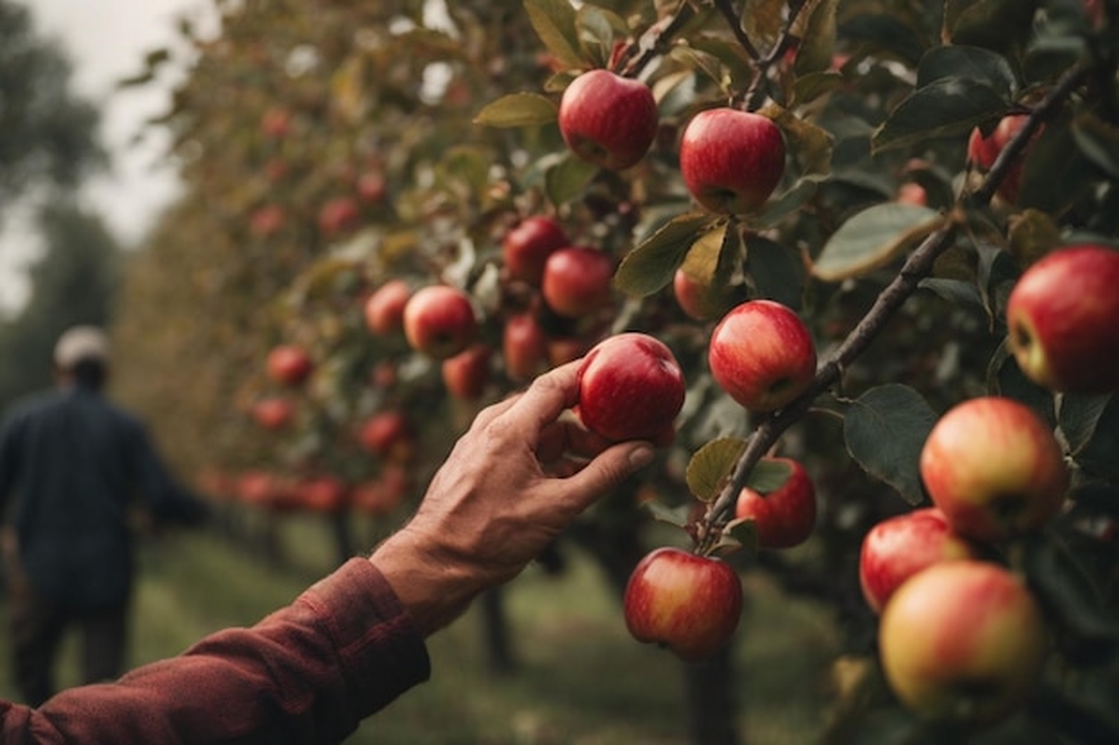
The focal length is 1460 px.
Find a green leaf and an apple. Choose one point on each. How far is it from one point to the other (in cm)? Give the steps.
Green leaf: pixel (939, 113), depth ≈ 90.8 cm
Apple: pixel (962, 642), depth ≈ 71.1 cm
Offset across the image ≈ 29.6 cm
Depth offset = 90.8 − 71.1 = 19.7 cm
Total distance = √(offset across the image² + depth offset²) = √(29.6² + 19.7²) = 35.6 cm
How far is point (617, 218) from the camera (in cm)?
132.8
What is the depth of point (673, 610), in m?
0.930
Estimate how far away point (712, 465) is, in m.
0.941
